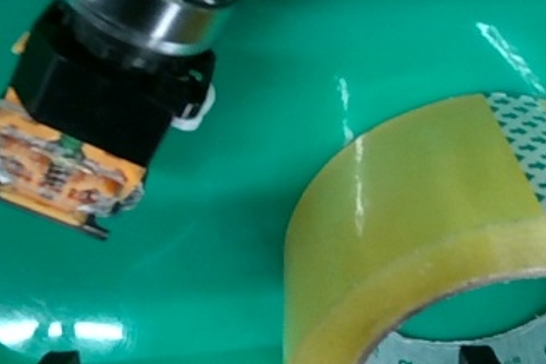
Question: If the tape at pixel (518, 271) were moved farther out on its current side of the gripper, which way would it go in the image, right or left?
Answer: Right

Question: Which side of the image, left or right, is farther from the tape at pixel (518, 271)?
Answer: Left

